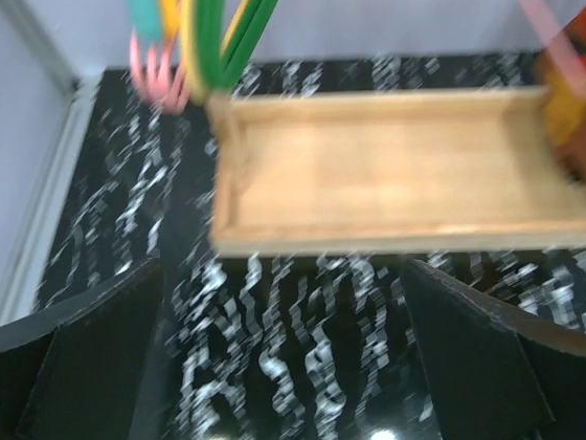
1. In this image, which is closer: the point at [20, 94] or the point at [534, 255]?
The point at [534, 255].
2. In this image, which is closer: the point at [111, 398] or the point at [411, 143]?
The point at [111, 398].
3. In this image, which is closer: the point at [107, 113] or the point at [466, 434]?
The point at [466, 434].
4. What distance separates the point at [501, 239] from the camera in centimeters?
51cm.
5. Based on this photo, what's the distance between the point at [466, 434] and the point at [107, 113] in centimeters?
72cm.
